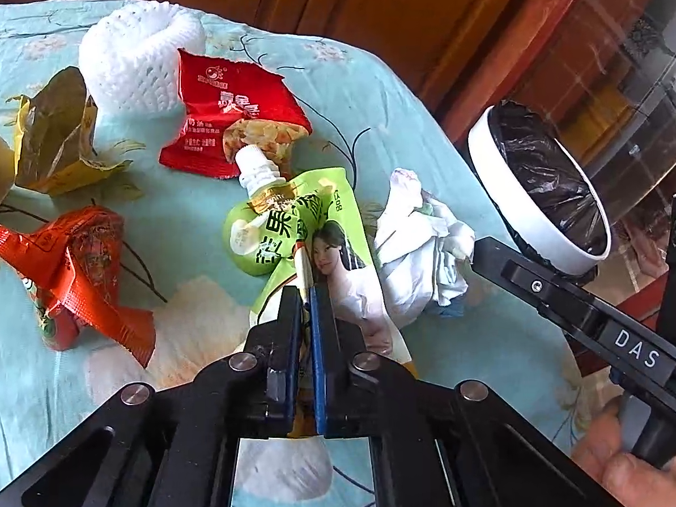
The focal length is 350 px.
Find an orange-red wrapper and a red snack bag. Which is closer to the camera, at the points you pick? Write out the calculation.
Orange-red wrapper: pixel (80, 271), depth ≈ 8.9 cm
Red snack bag: pixel (233, 118), depth ≈ 17.7 cm
Compare the depths: 8.9 < 17.7
Closer: orange-red wrapper
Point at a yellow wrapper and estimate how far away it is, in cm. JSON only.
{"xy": [58, 135], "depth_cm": 12.1}
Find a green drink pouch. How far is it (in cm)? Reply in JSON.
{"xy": [301, 231], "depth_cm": 13.8}
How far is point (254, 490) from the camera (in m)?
0.102
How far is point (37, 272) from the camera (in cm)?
8.3
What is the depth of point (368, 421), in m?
0.066
